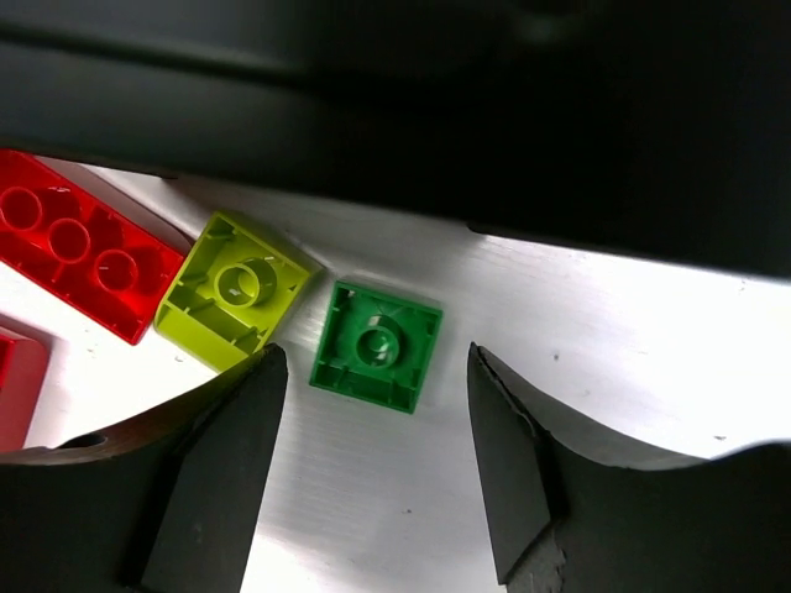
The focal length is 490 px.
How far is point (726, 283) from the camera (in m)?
0.153
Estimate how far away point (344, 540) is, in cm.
17.3
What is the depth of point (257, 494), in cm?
12.1
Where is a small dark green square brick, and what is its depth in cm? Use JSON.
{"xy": [380, 334], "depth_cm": 14.2}
